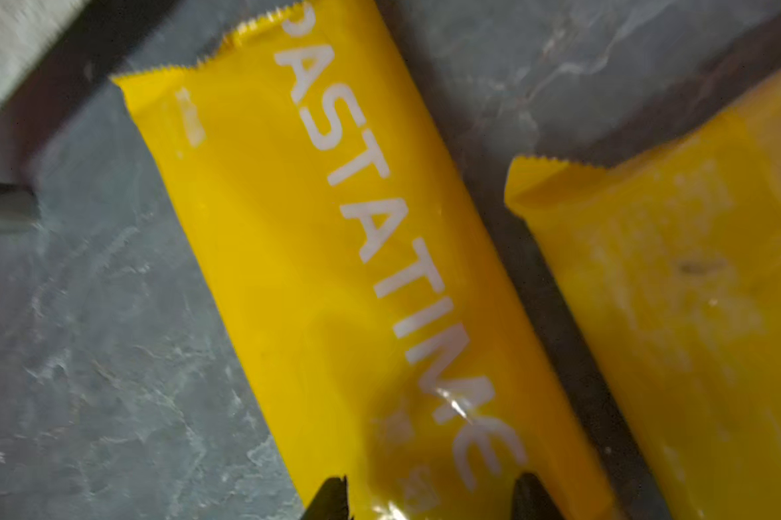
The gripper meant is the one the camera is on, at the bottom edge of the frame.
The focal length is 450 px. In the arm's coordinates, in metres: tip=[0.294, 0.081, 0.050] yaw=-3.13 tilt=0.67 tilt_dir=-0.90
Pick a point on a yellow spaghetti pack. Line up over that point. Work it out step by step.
Yellow spaghetti pack: pixel (345, 248)
Going straight down, the gripper lands at: (426, 495)
Error right in the picture ~ -0.021 m
Error up in the picture ~ 0.051 m
Picture right, in the arm's axes = (cos(yaw), sin(yaw)) = (cos(-3.13), sin(-3.13)) = (-1.000, -0.012)
Picture up, in the arm's axes = (-sin(yaw), cos(yaw)) = (0.012, -1.000)
Move = error right * picture right + error up * picture up = -0.021 * (-1.000, -0.012) + 0.051 * (0.012, -1.000) = (0.022, -0.051) m
New position = tip + move = (0.294, 0.081) + (0.022, -0.051) = (0.316, 0.030) m
Length of the move = sqrt(0.022**2 + (-0.051)**2) = 0.056 m
Lined up before moving (within 0.02 m)? 0.056 >= 0.02, so no
